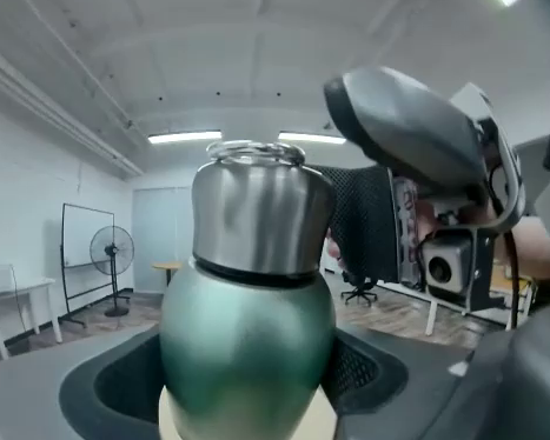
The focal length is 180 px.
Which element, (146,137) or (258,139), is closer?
(146,137)

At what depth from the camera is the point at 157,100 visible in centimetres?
243.7

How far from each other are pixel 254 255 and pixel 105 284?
148.79 inches

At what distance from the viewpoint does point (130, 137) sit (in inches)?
106.62

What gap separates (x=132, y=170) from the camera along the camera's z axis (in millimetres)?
2862

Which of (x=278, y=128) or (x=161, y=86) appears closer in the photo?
(x=161, y=86)

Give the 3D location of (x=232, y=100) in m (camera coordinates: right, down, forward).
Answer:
(-0.670, -2.122, 2.784)

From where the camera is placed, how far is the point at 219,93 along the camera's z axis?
2671 mm

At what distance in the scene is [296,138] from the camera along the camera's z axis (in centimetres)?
291.4

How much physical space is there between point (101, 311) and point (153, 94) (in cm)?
374.6

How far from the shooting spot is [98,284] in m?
1.992

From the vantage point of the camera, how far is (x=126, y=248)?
225.4 centimetres

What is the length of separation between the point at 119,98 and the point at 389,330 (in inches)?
209.80

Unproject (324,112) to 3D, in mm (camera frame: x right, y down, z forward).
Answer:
(985, -2047, 3175)

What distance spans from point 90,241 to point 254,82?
3.648 m

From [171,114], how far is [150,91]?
1.821 ft

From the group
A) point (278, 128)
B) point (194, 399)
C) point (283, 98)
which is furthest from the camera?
point (278, 128)

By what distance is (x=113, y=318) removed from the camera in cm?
167.1

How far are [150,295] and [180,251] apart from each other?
113.8cm

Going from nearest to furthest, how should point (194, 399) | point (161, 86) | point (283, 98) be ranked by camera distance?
1. point (194, 399)
2. point (161, 86)
3. point (283, 98)

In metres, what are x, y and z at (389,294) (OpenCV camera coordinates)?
(2.292, 1.402, 3.114)

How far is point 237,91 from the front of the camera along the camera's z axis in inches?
106.06
